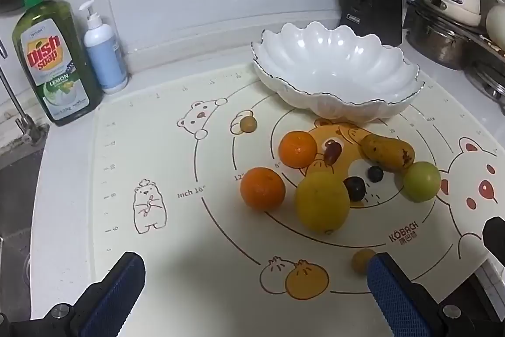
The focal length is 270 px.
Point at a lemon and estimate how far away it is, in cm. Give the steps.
Pixel: (320, 193)
Edges: (322, 171), (322, 232)
Size in the image = 232 − 171 = 61 px
True size ≈ 6.0 cm
Depth = focal length × true size / size in the image = 270 × 6.0 / 61 = 26.6 cm
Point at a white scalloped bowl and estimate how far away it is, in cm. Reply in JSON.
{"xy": [337, 74], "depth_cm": 46.1}
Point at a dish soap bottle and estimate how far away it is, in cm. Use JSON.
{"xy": [60, 76], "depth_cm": 33.6}
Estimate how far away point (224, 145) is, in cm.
35.6
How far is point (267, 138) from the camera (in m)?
0.363
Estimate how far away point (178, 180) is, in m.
0.321
